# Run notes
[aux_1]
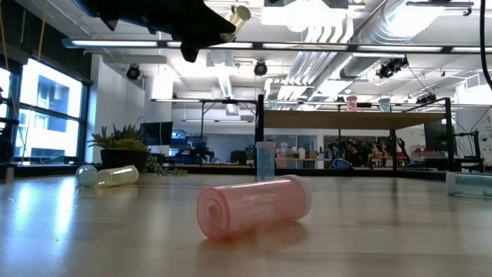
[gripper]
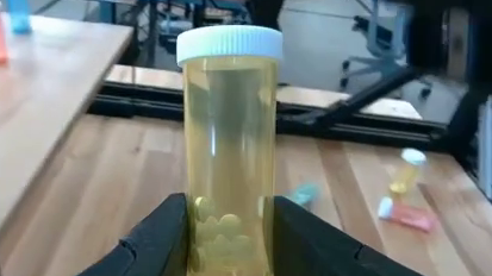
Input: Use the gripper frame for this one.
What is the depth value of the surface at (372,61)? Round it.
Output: Around 300 cm.
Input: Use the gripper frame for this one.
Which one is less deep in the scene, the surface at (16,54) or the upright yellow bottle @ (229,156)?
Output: The upright yellow bottle @ (229,156) is closer to the camera.
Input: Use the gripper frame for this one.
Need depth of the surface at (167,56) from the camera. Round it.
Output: The camera is 243 cm from the surface at (167,56).
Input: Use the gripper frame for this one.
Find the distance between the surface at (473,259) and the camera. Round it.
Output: Its depth is about 46 cm.
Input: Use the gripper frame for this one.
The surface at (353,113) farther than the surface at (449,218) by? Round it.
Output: My estimate is 9 cm.
